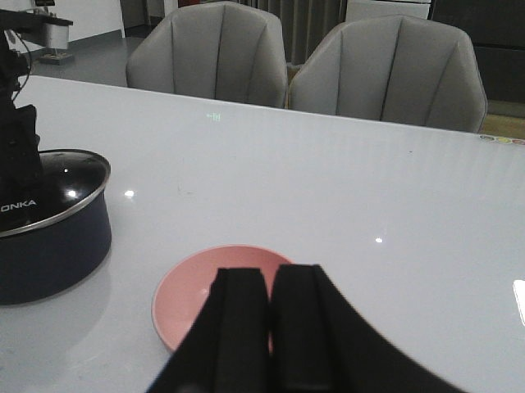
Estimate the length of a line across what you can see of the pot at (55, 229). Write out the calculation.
True span ~ 16.2 cm
Opposite edges: (55, 150), (55, 292)
Apparent span = 292 - 150 = 142 px
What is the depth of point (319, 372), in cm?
7.3
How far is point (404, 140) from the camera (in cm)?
78.3
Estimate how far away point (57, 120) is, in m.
0.827
